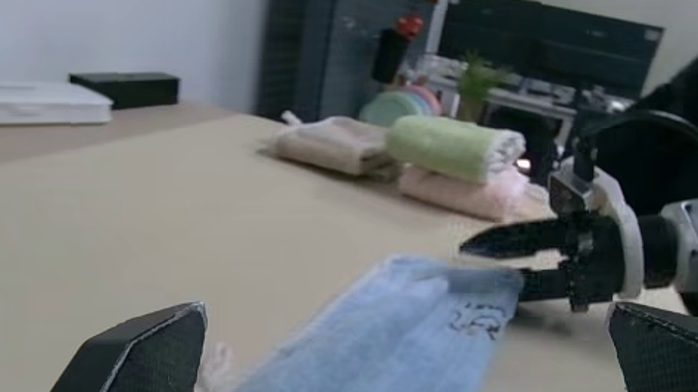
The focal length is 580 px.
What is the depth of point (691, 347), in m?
0.078
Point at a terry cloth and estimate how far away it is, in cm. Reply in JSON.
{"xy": [492, 202], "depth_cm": 61.7}
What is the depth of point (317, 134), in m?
0.681
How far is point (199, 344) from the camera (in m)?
0.101
